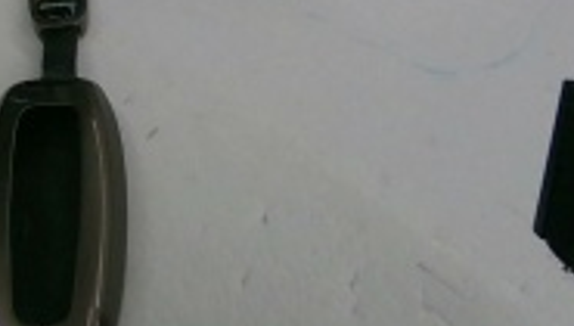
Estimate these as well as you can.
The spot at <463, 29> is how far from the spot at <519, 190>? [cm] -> 6.3
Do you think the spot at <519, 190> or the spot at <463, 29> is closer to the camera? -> spot at <519, 190>
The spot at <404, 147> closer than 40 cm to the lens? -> yes
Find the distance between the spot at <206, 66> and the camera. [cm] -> 21.8
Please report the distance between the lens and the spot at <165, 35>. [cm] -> 22.3
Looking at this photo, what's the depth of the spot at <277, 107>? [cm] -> 21.4
